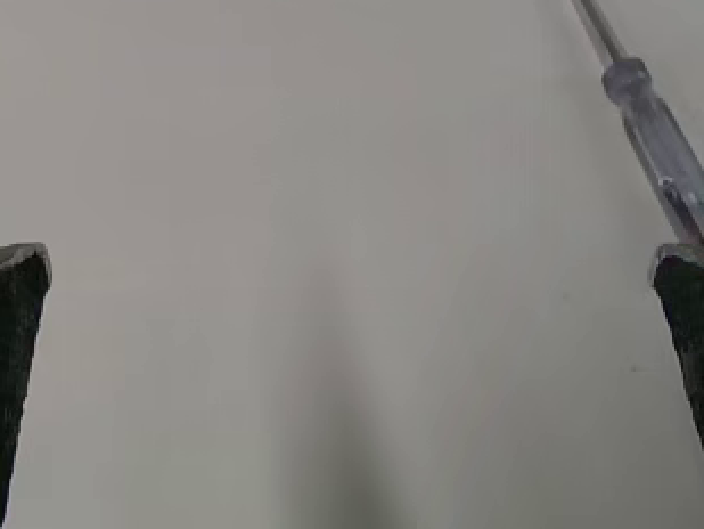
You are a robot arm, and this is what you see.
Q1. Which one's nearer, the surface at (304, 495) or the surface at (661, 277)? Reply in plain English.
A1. Checking the surface at (304, 495) against the surface at (661, 277), the one with less depth is the surface at (661, 277).

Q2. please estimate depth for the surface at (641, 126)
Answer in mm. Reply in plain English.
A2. The range from the camera to the surface at (641, 126) is 232 mm.

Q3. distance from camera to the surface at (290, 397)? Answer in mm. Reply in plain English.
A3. The distance from the camera to the surface at (290, 397) is 195 mm.

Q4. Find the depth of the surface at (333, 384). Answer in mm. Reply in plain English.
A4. The picture puts the surface at (333, 384) at a depth of 197 mm.

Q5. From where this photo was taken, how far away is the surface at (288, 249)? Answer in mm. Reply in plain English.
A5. The camera depth at the surface at (288, 249) is 216 mm.

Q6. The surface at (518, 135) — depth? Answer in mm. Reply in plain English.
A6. Measured from the camera, the surface at (518, 135) is 233 mm away.

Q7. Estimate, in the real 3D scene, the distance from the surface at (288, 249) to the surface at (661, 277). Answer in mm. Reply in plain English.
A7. The Euclidean distance from the surface at (288, 249) to the surface at (661, 277) measures 122 mm.

